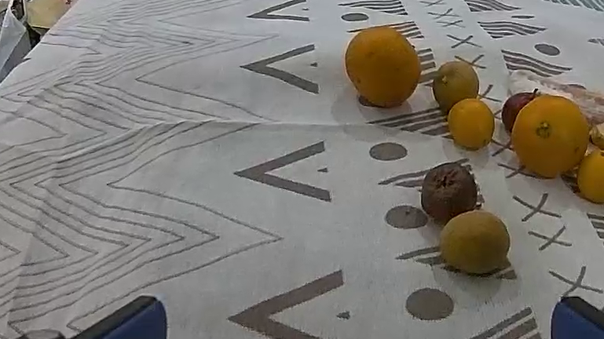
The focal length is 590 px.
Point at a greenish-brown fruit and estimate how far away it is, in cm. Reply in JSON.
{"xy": [474, 240], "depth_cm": 21.7}
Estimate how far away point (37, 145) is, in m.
0.266
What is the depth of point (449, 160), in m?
0.282
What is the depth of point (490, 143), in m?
0.293
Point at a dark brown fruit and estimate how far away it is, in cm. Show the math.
Position in the image: (448, 191)
Edge pixels: (421, 205), (474, 177)
Apparent span = √((474 − 421)² + (205 − 177)²) = 60 px
Actual span ≈ 2.5 cm
Distance = focal length × actual span ÷ apparent span = 590 × 2.5 ÷ 60 = 24.6 cm
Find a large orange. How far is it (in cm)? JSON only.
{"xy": [382, 66], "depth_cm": 29.4}
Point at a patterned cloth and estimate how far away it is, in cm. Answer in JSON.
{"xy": [180, 142], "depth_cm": 27.5}
